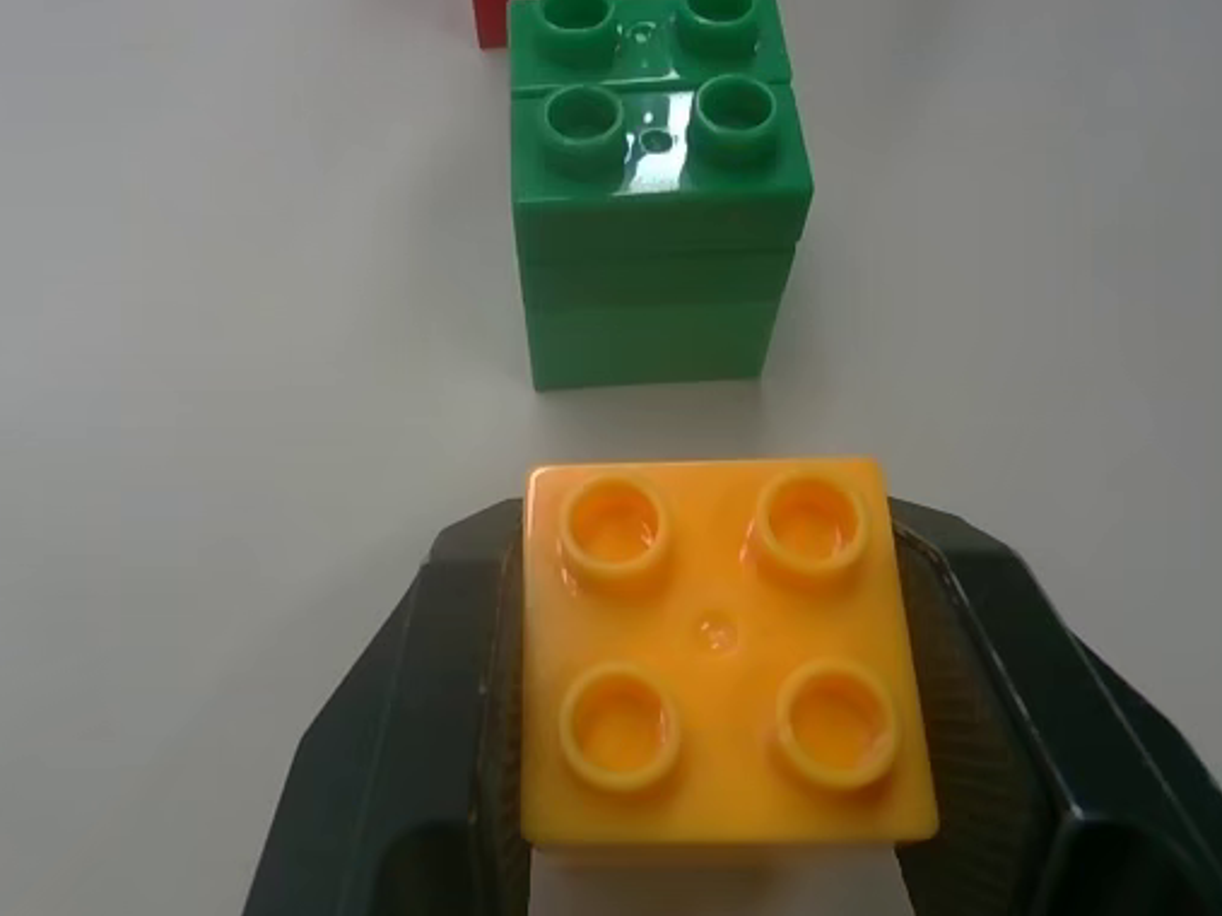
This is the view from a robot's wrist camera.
How far away from the viewer does the orange-yellow cube at 724,652 sit? In metres, please. Digits only.
=> 0.079
Would the orange-yellow cube at 724,652 go between two walls 0.02 m apart? Answer yes or no.
=> No
Measure how far the green cube at 659,184 and the orange-yellow cube at 724,652 are from each other. In metres, please. Digits only.
=> 0.047
